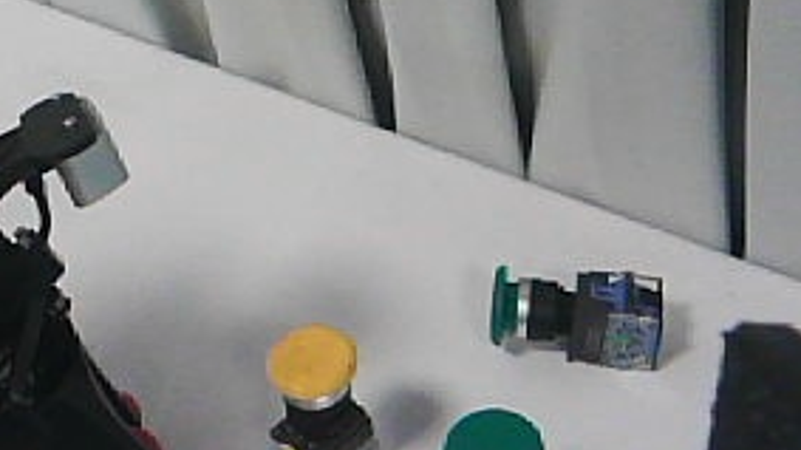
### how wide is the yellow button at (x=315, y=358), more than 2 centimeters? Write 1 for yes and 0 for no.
1

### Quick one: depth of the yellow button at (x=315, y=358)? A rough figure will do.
57 centimeters

